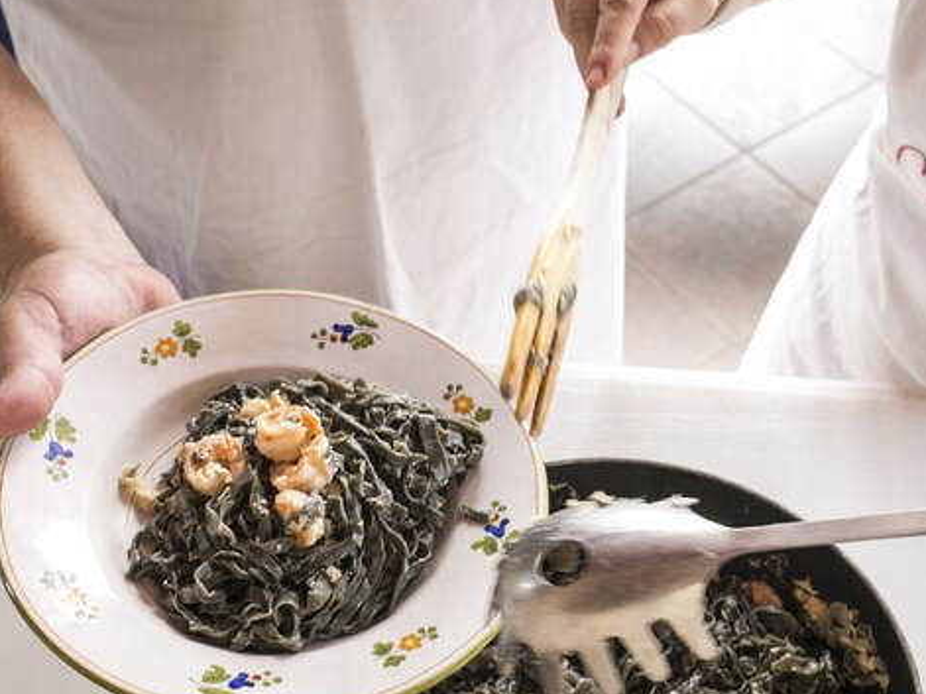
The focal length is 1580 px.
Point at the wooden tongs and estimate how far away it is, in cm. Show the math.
Location: (557, 272)
Edges: (521, 421), (624, 71)
Span in pixels = √((624 − 521)² + (421 − 71)²) = 365 px
Real span ≈ 16.8 cm
Depth = focal length × real span / span in pixels = 1580 × 16.8 / 365 = 72.7 cm
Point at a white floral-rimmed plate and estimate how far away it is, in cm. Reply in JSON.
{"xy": [148, 433], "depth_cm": 75.6}
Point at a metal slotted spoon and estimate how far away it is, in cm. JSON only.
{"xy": [679, 561], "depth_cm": 66.9}
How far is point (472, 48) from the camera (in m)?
0.916
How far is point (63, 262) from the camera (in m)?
0.779
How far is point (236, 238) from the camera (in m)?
0.956
